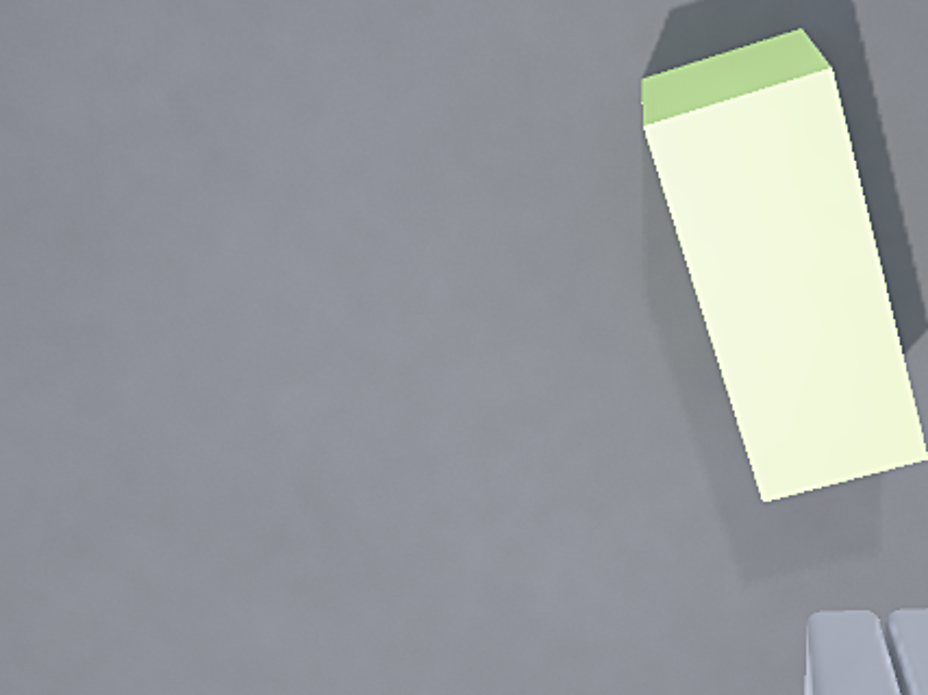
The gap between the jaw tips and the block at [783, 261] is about 0.110 metres.
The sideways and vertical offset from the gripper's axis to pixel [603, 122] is 0.029 metres to the left and 0.015 metres up.
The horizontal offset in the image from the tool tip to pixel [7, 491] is 0.168 metres to the left.
